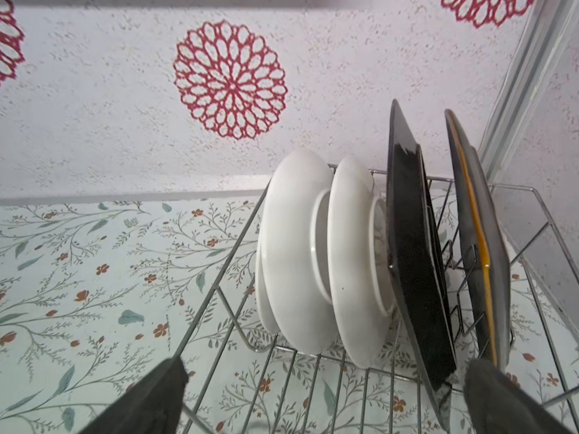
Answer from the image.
As seen in the photo, which lies farther from the camera: the surface at x=344, y=273 or the surface at x=553, y=134?
Answer:
the surface at x=553, y=134
Is the surface at x=376, y=430 nearer to the camera than the surface at x=114, y=51, or the other way round?
Answer:
the surface at x=376, y=430
What distance separates the surface at x=16, y=332 from the camera, in centimeters? Roughly is fine.
Answer:
39 cm
Which is the closer of the two, the surface at x=184, y=212 or the surface at x=343, y=265?
Answer:
the surface at x=343, y=265
How far is the surface at x=343, y=265 away from the surface at x=16, y=332, in centimeters? Roughly is fine.
Answer:
40 cm
